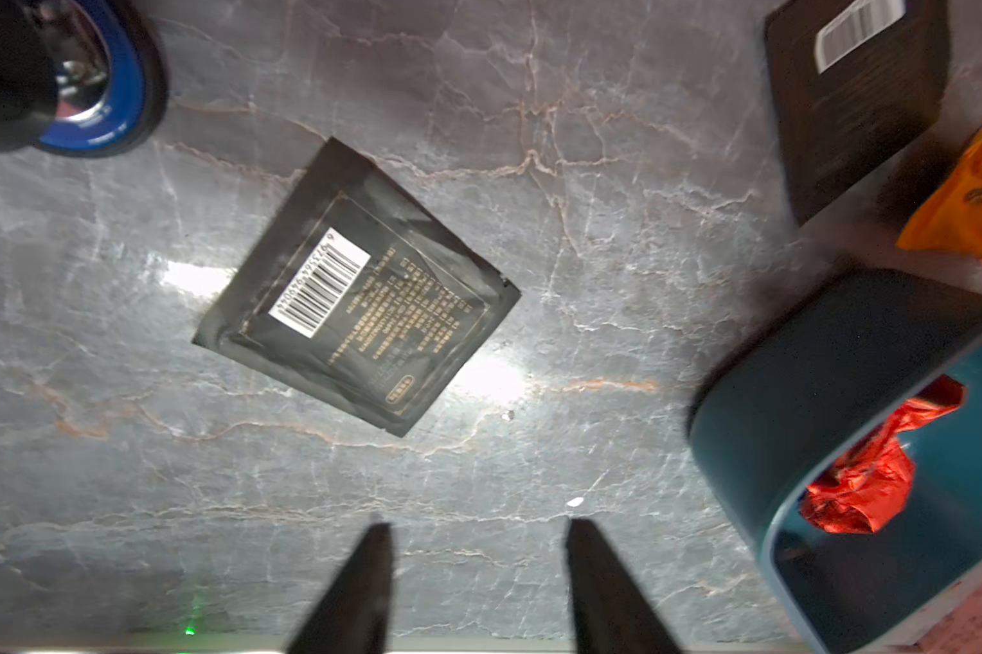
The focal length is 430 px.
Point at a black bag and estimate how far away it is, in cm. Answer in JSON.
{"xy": [355, 289], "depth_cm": 15.7}
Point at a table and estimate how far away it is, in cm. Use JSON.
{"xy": [536, 114], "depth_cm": 15.0}
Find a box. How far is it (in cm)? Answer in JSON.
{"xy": [803, 395], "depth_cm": 19.1}
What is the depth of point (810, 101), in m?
0.178
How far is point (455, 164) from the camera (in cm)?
14.9
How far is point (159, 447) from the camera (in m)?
0.160
